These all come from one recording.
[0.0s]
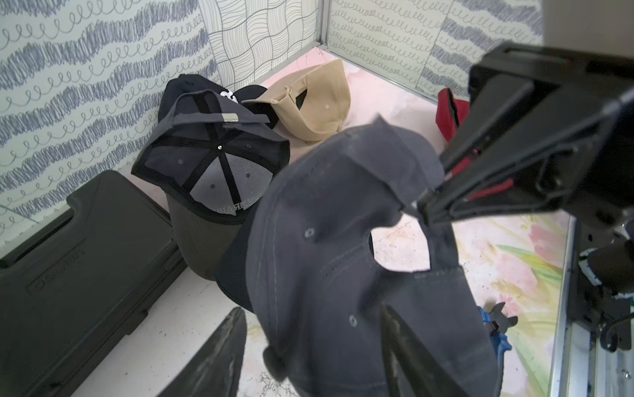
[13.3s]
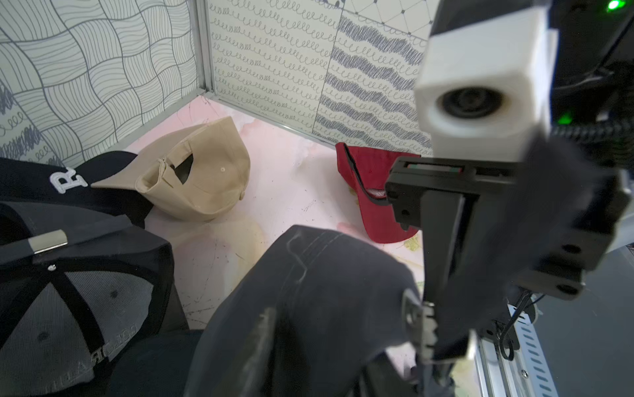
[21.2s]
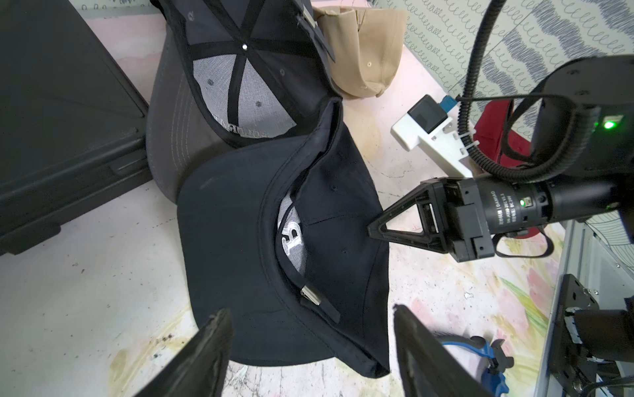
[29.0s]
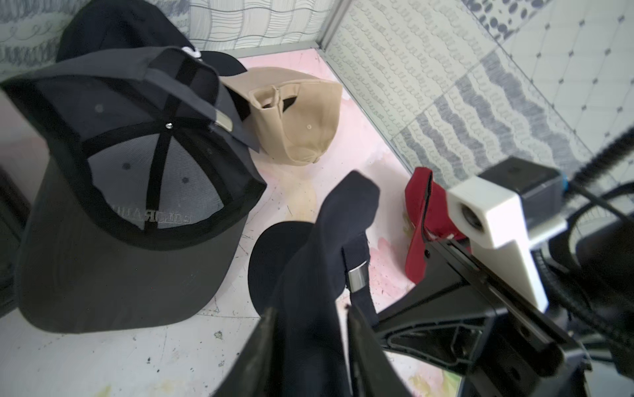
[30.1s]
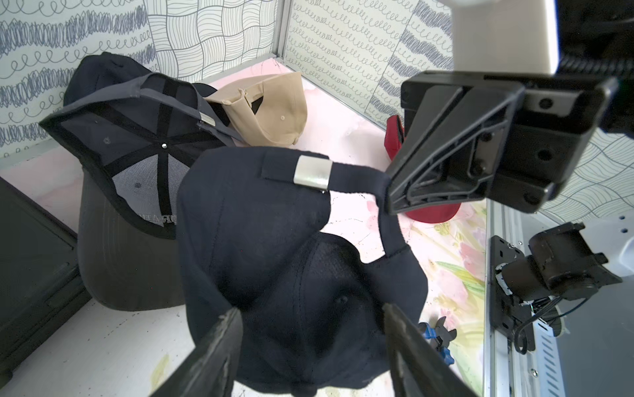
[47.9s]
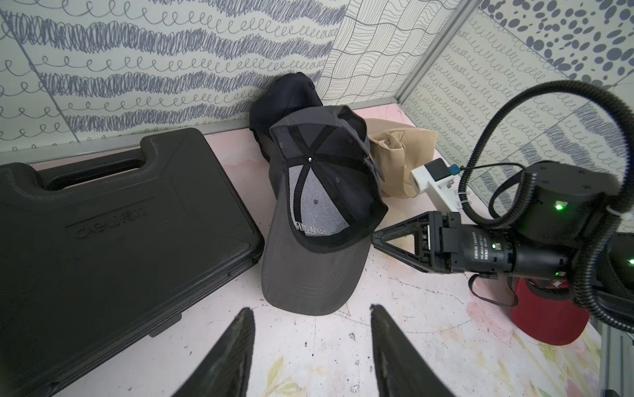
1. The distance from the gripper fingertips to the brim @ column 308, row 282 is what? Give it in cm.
20.4 centimeters.
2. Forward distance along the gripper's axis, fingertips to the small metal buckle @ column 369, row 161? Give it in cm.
22.8 centimeters.
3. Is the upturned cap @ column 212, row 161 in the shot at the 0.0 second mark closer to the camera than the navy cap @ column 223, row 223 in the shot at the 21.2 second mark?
No.
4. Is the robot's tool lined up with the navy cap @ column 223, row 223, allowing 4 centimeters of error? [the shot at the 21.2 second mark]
No.
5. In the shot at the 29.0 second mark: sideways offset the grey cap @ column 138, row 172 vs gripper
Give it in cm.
21.7 centimeters to the left.
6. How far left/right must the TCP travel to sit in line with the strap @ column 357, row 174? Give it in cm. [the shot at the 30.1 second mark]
2.3 centimeters to the right.
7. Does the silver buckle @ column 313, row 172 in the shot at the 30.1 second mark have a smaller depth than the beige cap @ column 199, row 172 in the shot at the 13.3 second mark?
Yes.
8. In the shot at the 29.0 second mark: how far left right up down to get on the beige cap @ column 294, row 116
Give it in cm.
3.3 centimeters to the left and 1.9 centimeters up.
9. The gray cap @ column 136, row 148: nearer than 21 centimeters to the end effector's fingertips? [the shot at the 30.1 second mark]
No.
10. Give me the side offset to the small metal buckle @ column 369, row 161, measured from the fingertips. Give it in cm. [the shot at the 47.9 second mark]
7.8 centimeters to the right.
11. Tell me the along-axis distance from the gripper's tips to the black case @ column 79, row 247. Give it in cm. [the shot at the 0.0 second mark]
16.2 centimeters.
